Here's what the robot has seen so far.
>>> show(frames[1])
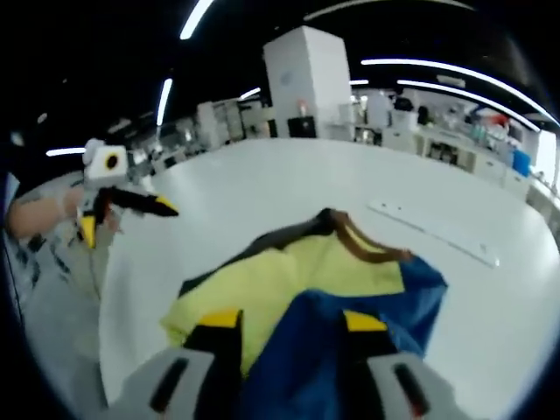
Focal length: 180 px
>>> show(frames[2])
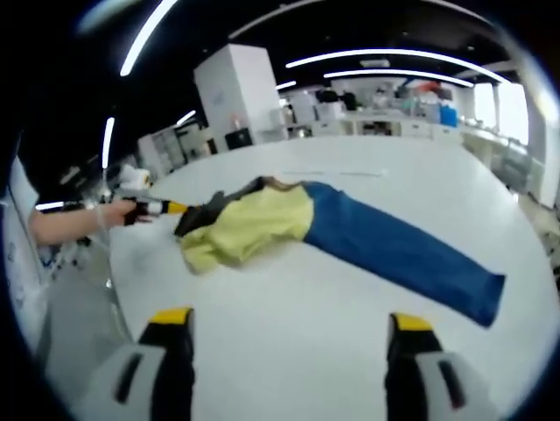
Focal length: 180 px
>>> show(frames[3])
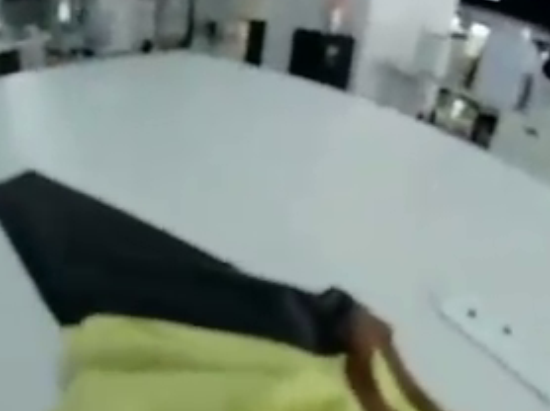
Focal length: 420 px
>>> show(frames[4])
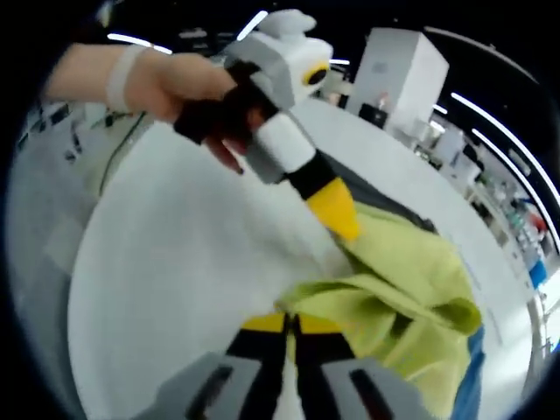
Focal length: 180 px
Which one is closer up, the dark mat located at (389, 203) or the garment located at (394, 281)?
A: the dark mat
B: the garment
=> B
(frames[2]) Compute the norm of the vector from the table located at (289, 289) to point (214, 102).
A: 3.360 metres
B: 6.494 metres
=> A
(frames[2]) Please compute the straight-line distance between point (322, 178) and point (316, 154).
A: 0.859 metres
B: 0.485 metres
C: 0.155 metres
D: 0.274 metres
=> D
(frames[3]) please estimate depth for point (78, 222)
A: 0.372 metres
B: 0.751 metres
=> A
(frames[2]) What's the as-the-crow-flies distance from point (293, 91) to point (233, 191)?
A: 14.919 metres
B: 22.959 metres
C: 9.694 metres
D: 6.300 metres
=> D
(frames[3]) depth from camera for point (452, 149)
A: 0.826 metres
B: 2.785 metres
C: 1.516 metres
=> A
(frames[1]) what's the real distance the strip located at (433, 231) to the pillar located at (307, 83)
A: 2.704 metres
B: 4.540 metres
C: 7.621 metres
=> A
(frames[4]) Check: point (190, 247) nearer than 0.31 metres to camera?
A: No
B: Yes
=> B
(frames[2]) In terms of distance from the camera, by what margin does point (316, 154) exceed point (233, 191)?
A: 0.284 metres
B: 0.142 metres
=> B
